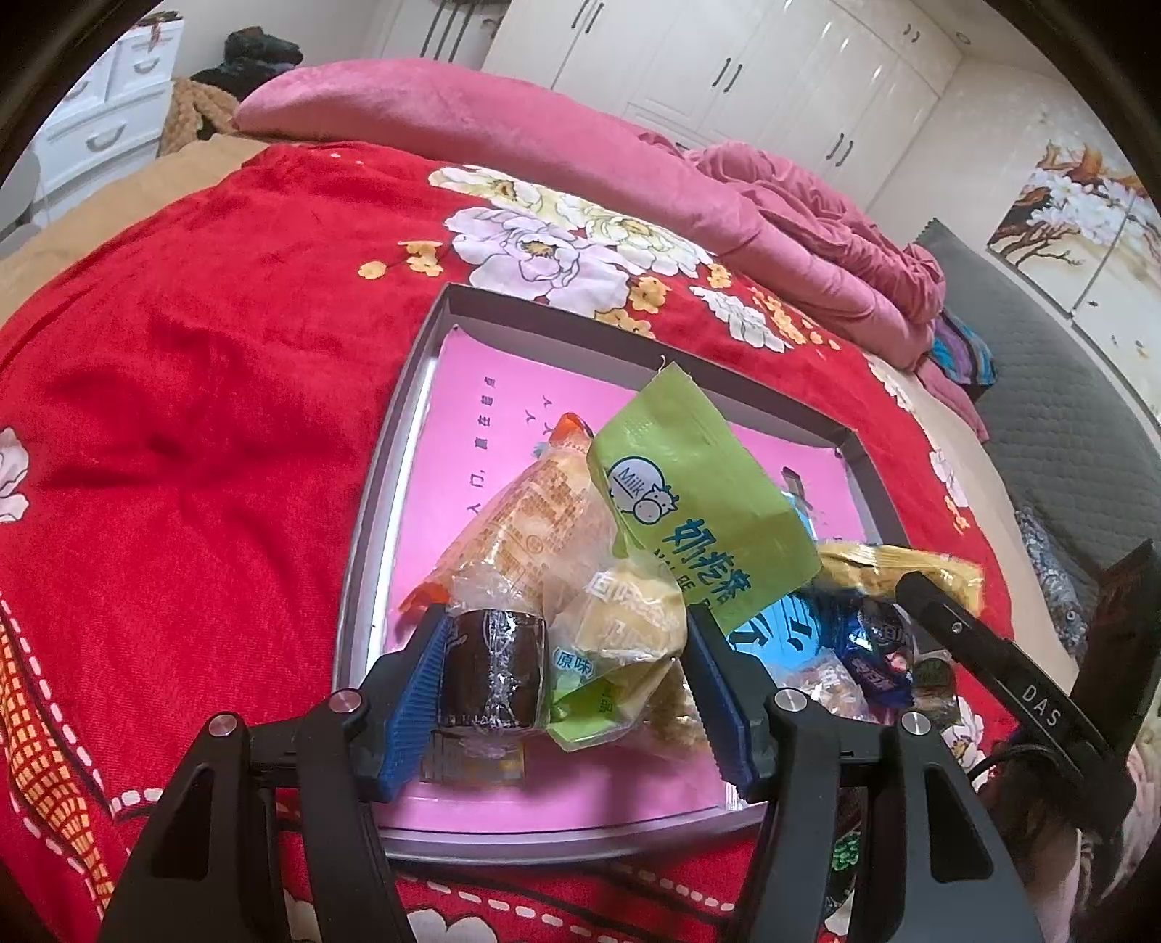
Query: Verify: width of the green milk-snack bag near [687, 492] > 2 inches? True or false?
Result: false
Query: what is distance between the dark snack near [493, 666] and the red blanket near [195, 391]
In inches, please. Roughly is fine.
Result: 6 inches
